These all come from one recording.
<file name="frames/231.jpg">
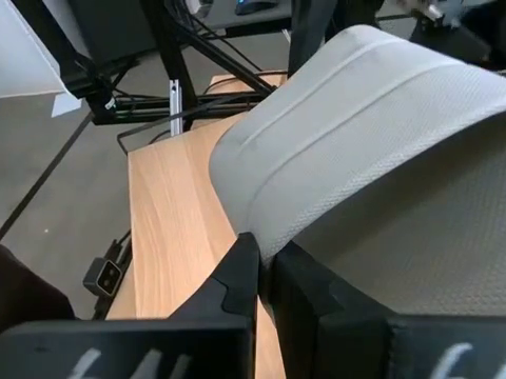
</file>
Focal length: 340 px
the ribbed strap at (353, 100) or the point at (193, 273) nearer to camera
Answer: the ribbed strap at (353, 100)
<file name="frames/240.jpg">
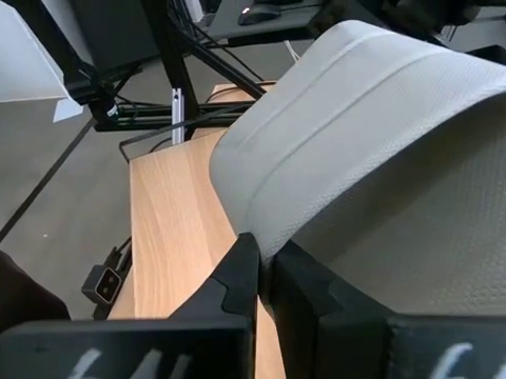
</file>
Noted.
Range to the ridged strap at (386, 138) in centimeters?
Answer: 8.5 cm
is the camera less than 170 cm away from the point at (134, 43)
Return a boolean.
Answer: false
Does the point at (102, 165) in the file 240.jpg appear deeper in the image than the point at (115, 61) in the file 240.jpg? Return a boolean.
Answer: false
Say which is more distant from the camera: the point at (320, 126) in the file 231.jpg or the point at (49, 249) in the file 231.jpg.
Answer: the point at (49, 249) in the file 231.jpg
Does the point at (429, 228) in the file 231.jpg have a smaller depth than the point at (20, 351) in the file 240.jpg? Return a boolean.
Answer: false
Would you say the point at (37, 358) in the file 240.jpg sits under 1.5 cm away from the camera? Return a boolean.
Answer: false
